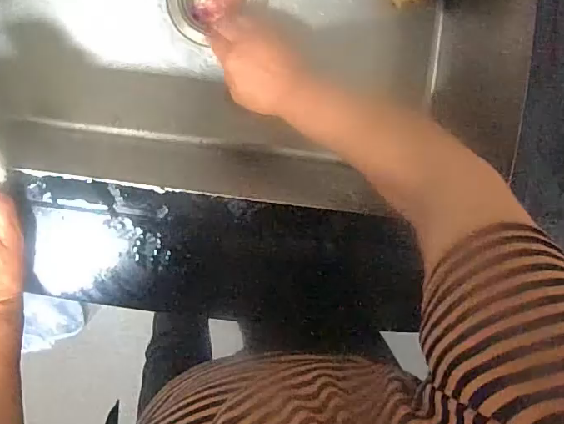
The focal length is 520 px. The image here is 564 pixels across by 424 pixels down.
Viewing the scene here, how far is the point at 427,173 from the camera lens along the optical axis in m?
0.35

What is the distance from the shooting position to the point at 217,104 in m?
0.65

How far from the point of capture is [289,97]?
45.6 centimetres

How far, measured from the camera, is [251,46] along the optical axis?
1.597ft

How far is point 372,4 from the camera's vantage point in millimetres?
551
